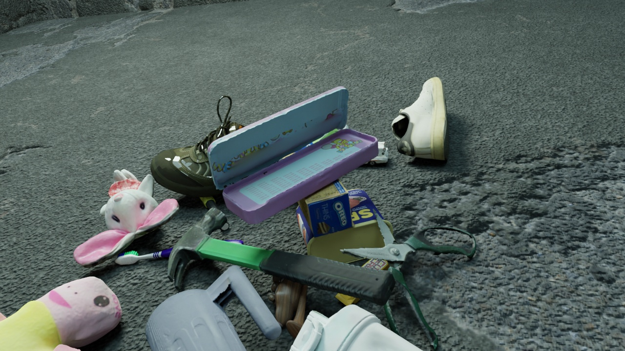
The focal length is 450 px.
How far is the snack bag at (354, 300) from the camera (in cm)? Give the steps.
Edges: (382, 259), (342, 303)
Physical size across the view: about 7.4 cm
Size in pixels = sqrt((382 - 342)^2 + (303 - 259)^2) = 59 px
Distance from the camera = focal length * physical size / size in pixels = 450 * 7.4 / 59 = 56.4 cm
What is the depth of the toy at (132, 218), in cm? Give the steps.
Edges: (130, 172), (83, 266)
Physical size across the view: about 16.5 cm
Size in pixels = sqrt((130 - 83)^2 + (266 - 172)^2) = 105 px
Distance from the camera = focal length * physical size / size in pixels = 450 * 16.5 / 105 = 70.7 cm
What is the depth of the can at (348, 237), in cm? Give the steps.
Edges: (303, 240), (380, 214)
Physical size across the view: about 11.3 cm
Size in pixels = sqrt((380 - 303)^2 + (240 - 214)^2) = 81 px
Distance from the camera = focal length * physical size / size in pixels = 450 * 11.3 / 81 = 62.8 cm
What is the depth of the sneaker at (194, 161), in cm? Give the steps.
Edges: (152, 174), (232, 101)
Physical size across the view: about 17.7 cm
Size in pixels = sqrt((232 - 152)^2 + (174 - 101)^2) = 108 px
Distance from the camera = focal length * physical size / size in pixels = 450 * 17.7 / 108 = 73.8 cm
